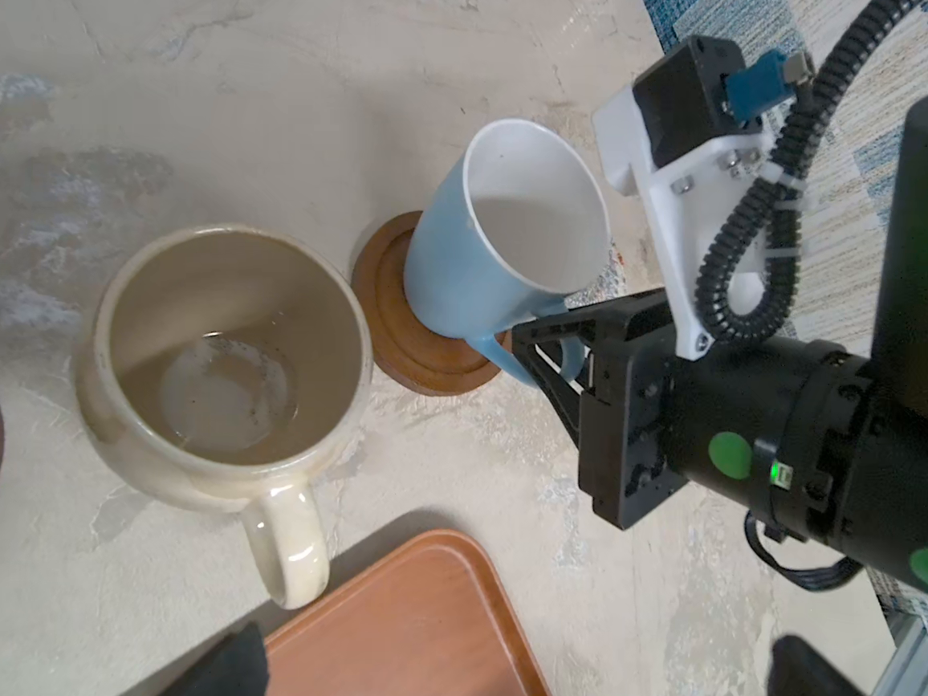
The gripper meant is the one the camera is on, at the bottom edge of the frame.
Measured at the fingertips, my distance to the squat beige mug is 22.3 centimeters.
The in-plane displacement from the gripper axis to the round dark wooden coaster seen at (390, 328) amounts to 6.7 centimeters left and 3.6 centimeters down.
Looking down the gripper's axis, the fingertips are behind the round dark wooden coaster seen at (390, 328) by 22.2 centimeters.
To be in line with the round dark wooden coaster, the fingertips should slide 6.7 centimeters left.
